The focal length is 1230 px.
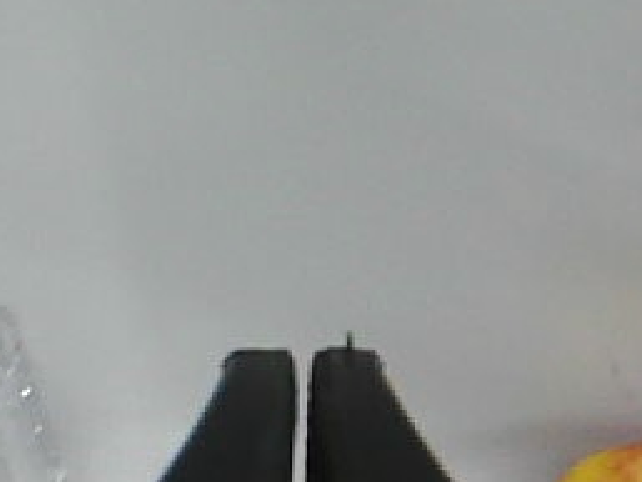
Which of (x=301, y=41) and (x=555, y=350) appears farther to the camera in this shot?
(x=555, y=350)

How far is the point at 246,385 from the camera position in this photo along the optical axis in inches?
4.23

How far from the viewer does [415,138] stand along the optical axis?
25.9 centimetres

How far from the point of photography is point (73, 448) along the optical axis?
1.092 ft

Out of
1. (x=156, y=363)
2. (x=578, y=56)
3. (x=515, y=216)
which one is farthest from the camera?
(x=156, y=363)

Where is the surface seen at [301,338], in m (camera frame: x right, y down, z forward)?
(-0.005, 0.024, 0.306)

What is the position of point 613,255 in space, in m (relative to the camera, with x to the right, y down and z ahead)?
(0.064, 0.003, 0.272)

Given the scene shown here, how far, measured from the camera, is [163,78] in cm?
26.0

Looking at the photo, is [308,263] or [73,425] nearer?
[308,263]

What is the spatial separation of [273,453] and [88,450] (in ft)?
0.810

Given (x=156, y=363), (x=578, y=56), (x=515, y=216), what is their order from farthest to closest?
(x=156, y=363)
(x=515, y=216)
(x=578, y=56)

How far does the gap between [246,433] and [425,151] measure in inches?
6.61

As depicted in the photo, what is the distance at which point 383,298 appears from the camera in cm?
29.3

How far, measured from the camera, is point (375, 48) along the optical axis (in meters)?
0.246

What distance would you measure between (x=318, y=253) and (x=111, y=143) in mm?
54

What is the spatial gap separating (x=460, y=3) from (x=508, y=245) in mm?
63

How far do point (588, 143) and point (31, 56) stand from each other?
117 millimetres

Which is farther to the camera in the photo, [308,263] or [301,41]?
[308,263]

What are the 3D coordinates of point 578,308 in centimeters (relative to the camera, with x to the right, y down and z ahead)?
(5.8, 1.5, 28.4)

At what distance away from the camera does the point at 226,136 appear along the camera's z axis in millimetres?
268

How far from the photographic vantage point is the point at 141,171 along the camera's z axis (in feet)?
0.911

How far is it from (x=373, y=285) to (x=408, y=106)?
54mm

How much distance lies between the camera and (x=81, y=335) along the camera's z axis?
0.312m
